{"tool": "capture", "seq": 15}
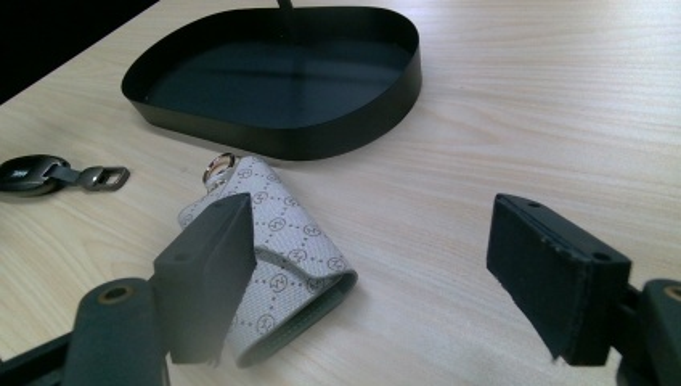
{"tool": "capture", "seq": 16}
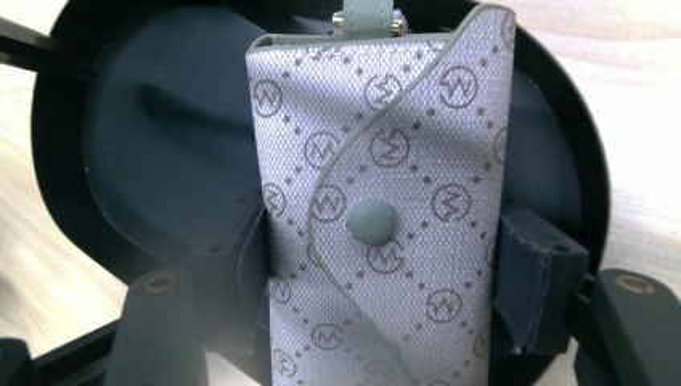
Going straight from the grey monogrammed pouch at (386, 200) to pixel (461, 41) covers 35 millimetres.
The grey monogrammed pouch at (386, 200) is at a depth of 76 millimetres.
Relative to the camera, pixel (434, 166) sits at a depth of 73 millimetres.
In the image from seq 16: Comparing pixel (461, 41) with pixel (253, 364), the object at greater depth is pixel (253, 364).
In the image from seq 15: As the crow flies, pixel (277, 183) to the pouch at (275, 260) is 51 millimetres.
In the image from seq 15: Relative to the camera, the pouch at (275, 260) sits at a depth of 163 millimetres.
